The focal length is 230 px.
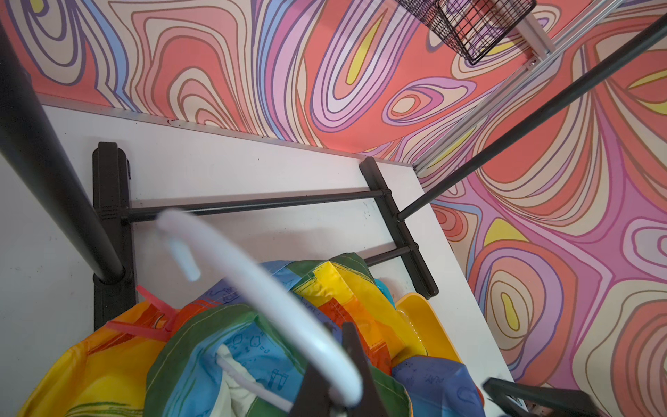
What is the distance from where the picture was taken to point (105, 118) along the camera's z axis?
1.311 ft

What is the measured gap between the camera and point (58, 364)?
0.485ft

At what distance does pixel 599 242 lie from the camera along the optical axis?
523 mm

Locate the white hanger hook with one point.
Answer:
(274, 288)

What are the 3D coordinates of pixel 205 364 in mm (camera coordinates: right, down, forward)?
(-76, 87, 136)

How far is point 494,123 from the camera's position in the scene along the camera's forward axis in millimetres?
718

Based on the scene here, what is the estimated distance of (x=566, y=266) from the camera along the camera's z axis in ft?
1.860

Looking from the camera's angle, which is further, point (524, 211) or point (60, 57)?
point (524, 211)

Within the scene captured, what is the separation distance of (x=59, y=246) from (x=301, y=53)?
465 mm

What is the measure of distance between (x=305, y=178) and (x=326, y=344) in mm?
510

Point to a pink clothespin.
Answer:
(163,304)

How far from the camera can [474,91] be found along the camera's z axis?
0.678 m

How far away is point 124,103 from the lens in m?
0.426

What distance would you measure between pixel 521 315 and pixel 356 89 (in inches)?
28.20

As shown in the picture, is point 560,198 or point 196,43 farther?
point 560,198

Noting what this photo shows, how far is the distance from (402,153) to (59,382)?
85.8 centimetres

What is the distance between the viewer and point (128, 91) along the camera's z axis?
413 millimetres

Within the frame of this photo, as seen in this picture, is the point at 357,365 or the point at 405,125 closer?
the point at 357,365

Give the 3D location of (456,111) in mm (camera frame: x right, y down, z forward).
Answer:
(381, -277, 729)
